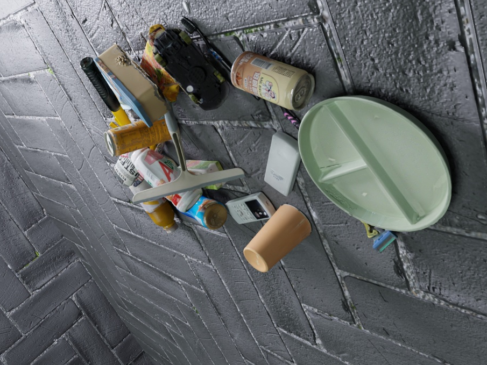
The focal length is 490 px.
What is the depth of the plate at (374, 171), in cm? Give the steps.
Endpoints: (302, 162), (448, 162)
Physical span ≈ 20.6 cm
Apparent span = 448 - 302 = 146 px
Depth = focal length · physical span / apparent span = 490 · 20.6 / 146 = 69.1 cm
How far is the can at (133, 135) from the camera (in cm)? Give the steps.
Endpoints: (106, 144), (167, 127)
Physical span ≈ 13.6 cm
Apparent span = √((167 - 106)² + (144 - 127)²) = 63 px
Depth = focal length · physical span / apparent span = 490 · 13.6 / 63 = 105.8 cm
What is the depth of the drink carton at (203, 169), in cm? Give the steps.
Endpoints: (187, 168), (222, 168)
Physical span ≈ 7.8 cm
Apparent span = 222 - 187 = 35 px
Depth = focal length · physical span / apparent span = 490 · 7.8 / 35 = 109.2 cm
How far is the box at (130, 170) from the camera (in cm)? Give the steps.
Endpoints: (113, 167), (162, 151)
Physical span ≈ 12.3 cm
Apparent span = √((162 - 113)² + (167 - 151)²) = 52 px
Depth = focal length · physical span / apparent span = 490 · 12.3 / 52 = 115.9 cm
